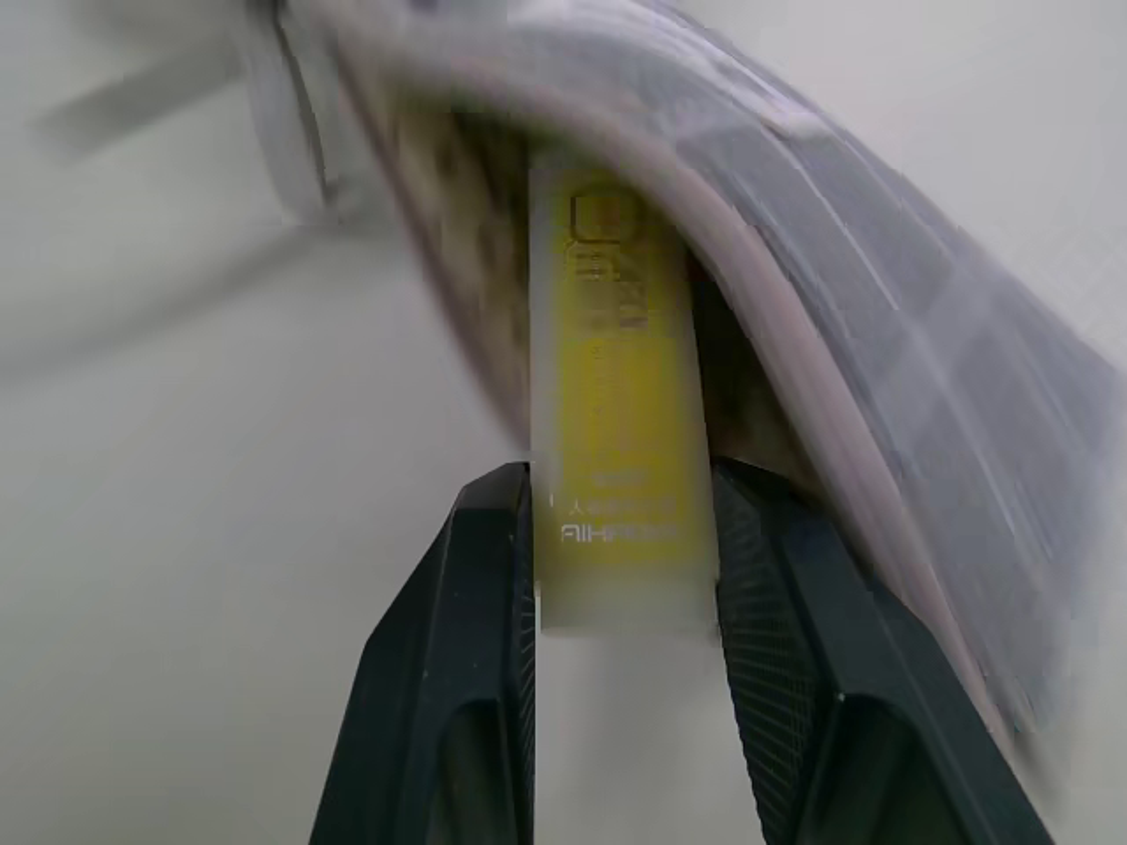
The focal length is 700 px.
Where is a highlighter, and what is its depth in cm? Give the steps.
Position in the image: (617, 388)
Edges: (530, 393), (699, 388)
Span in the image = sqrt((699 - 530)**2 + (393 - 388)**2) = 169 px
Actual span ~ 2.3 cm
Depth = focal length * actual span / span in the image = 700 * 2.3 / 169 = 9.5 cm
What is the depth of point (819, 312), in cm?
8.2
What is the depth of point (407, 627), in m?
0.066
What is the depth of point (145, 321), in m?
0.160
